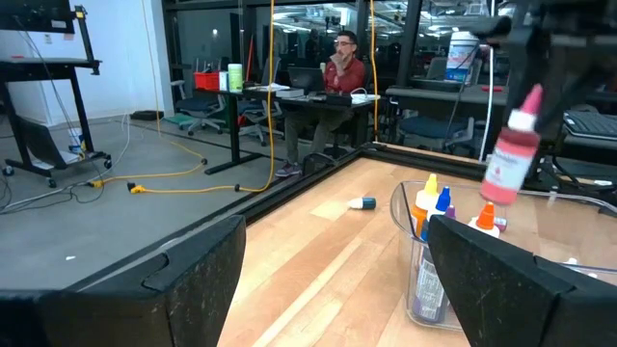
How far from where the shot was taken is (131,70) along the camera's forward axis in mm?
4329

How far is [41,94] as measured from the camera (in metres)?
3.222

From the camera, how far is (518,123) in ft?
0.946

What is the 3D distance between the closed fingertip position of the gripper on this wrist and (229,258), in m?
0.039

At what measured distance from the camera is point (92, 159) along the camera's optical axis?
2.860 m

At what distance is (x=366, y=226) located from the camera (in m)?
0.495

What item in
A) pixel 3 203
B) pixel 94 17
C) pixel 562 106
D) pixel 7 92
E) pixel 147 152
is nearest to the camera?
pixel 562 106

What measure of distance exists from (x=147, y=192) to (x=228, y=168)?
32.29 inches

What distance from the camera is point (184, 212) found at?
226.8cm

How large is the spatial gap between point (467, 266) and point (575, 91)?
0.926ft

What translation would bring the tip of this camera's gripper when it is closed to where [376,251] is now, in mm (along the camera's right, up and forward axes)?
(80, -84, 323)

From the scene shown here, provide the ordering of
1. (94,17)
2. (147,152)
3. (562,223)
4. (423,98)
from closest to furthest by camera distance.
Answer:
(562,223) < (423,98) < (147,152) < (94,17)

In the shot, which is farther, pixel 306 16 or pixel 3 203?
pixel 306 16

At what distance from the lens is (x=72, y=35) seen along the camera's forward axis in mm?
2506

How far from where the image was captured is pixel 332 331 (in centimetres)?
30.4

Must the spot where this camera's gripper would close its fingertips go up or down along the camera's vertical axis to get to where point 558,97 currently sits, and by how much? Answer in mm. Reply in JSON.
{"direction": "up", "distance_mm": 89}

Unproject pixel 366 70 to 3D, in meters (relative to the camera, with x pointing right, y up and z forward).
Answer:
(0.451, 0.858, 2.524)

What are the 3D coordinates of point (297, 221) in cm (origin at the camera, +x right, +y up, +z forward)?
(-2.2, -7.1, 50.2)

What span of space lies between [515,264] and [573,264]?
0.469 meters

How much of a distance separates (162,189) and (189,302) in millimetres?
2832

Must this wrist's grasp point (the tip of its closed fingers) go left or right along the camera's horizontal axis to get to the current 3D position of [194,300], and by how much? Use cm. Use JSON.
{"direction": "left", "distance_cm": 3.6}

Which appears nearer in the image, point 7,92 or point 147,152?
point 7,92

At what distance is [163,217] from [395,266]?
2137mm

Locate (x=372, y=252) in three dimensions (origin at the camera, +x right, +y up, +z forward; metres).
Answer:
(0.085, -0.104, 0.430)

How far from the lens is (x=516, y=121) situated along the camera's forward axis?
29.0 cm

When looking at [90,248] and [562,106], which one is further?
[90,248]

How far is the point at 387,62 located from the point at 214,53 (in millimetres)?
2690
